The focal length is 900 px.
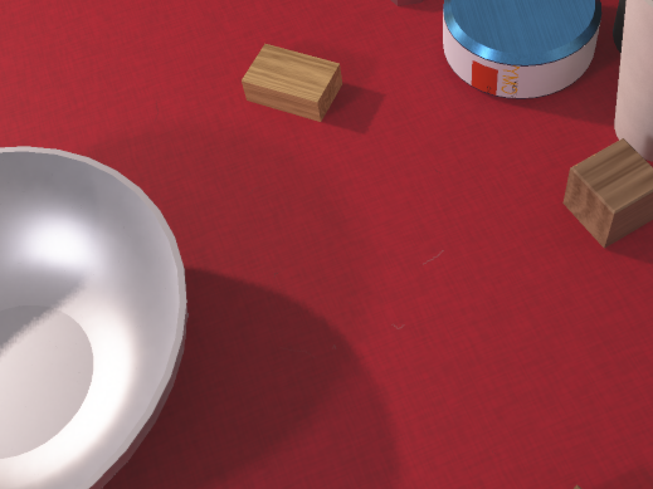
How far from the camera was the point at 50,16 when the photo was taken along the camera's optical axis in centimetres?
56.6

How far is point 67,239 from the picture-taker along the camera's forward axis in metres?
0.453

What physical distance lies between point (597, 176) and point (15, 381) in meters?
0.290

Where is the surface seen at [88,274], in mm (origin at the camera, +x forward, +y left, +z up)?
(450, 118, -15)

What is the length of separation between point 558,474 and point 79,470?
0.672ft

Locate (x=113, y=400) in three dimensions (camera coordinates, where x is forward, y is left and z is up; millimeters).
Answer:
(417, 97, -71)

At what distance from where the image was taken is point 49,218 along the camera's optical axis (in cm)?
45.3

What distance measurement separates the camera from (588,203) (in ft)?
1.403

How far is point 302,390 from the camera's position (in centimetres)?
41.6

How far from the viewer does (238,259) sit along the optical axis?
45.7cm

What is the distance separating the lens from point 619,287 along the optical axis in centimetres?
42.5

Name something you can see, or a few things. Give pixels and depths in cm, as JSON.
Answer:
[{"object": "block", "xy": [292, 82], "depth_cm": 49.3}, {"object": "cube", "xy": [614, 192], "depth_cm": 41.5}]

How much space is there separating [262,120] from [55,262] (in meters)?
0.135

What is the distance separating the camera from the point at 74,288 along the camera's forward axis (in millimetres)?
451
